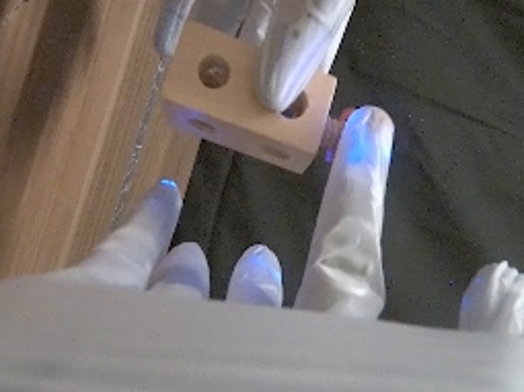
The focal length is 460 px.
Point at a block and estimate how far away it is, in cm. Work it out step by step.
Pixel: (251, 97)
Endpoints: (166, 67), (323, 130)
Apparent span = sqrt((323 - 166)^2 + (130 - 67)^2) = 169 px
Real span ≈ 5.5 cm
Depth = focal length * real span / apparent span = 460 * 5.5 / 169 = 15.0 cm
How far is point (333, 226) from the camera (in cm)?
13.3
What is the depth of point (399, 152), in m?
0.685
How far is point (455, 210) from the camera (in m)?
0.689
